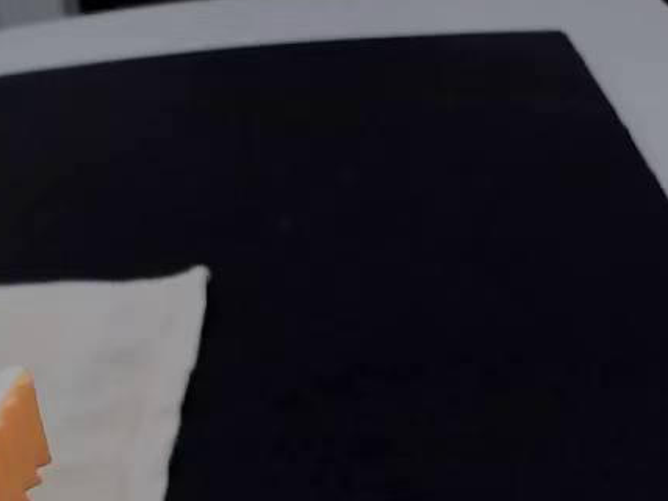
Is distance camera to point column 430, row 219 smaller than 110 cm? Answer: Yes.
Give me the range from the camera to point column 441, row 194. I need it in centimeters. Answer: 57.3
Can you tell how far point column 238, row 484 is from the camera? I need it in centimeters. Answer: 36.8
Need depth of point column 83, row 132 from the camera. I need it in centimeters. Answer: 76.8
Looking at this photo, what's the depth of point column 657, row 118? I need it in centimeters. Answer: 64.7
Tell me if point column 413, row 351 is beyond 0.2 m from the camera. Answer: Yes.
